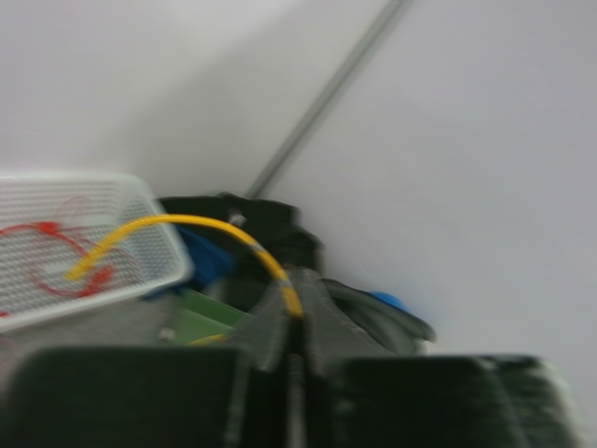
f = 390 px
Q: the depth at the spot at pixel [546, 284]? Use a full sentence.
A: The estimated depth of the spot at pixel [546, 284] from the camera is 0.706 m.
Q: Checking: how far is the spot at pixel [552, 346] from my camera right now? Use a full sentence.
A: From the lens, the spot at pixel [552, 346] is about 0.709 m away.
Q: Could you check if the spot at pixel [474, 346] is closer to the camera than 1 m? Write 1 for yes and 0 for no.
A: 1
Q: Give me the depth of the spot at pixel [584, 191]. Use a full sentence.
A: The distance between the camera and the spot at pixel [584, 191] comes out to 0.657 m.
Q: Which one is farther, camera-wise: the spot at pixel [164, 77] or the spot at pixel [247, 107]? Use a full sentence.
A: Out of the spot at pixel [164, 77] and the spot at pixel [247, 107], the one further from the camera is the spot at pixel [247, 107].
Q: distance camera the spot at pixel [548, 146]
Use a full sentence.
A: As far as I can tell, the spot at pixel [548, 146] is 0.683 m from the camera.
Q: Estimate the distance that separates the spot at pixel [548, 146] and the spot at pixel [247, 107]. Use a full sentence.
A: Measured point to point, the spot at pixel [548, 146] and the spot at pixel [247, 107] are 0.589 m apart.
